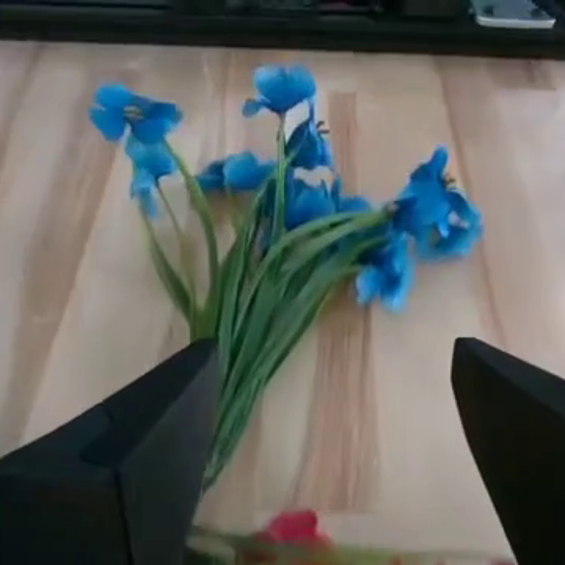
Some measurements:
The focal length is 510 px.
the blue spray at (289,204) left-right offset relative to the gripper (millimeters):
left by 16
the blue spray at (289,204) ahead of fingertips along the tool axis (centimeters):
13
